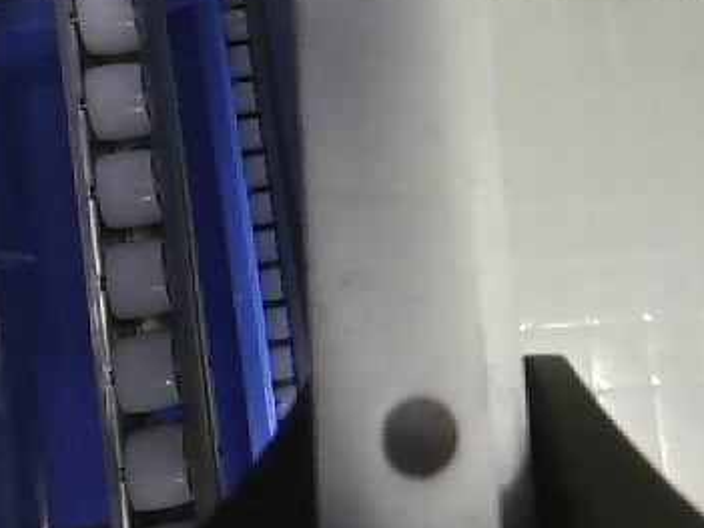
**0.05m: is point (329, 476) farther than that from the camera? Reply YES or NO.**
YES

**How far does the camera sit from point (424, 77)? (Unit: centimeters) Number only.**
8.6

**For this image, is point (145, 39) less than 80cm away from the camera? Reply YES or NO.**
YES

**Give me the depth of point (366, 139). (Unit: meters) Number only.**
0.086

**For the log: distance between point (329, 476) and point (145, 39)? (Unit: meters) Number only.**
0.360

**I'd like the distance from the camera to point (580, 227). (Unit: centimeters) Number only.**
30.7

